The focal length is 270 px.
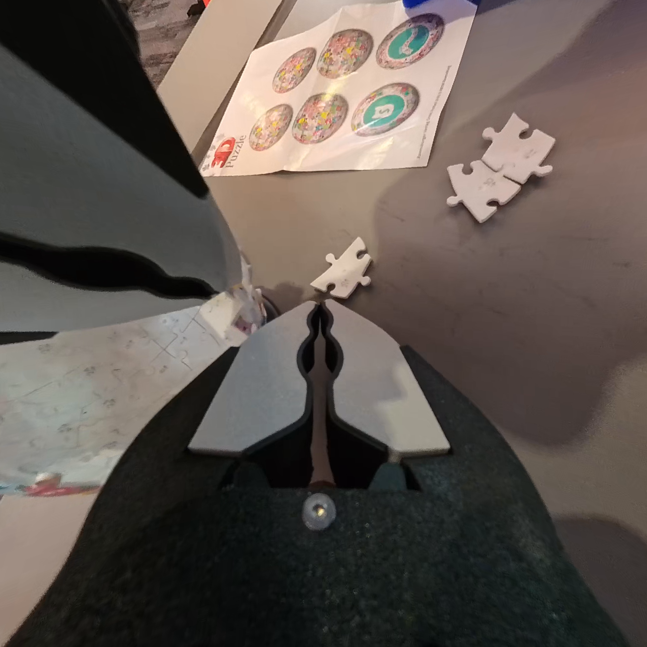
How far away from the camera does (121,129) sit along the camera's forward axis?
0.045m

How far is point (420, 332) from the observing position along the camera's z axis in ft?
0.447

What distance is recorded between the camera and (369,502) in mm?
50

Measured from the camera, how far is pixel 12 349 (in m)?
0.132

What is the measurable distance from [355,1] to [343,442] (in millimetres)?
340

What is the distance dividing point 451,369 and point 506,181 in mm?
97

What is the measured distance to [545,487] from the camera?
0.102m

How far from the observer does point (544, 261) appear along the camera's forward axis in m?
0.122

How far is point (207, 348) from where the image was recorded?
18.2cm

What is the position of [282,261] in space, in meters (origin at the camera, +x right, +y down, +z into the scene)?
(-0.028, -0.043, 0.186)

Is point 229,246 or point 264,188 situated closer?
point 229,246

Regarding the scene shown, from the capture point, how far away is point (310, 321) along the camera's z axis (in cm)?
11.1

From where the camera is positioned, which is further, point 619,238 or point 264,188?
point 264,188

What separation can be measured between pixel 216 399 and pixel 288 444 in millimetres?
24

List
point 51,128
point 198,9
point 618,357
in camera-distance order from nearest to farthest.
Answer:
point 51,128 → point 618,357 → point 198,9

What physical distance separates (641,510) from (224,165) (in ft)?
1.056

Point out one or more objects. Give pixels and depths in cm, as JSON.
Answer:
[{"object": "grey worktop", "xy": [490, 315], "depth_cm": 12.5}, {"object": "instruction sheet", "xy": [343, 98], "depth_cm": 20.3}]

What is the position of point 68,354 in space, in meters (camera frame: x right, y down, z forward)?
(-0.142, 0.017, 0.151)
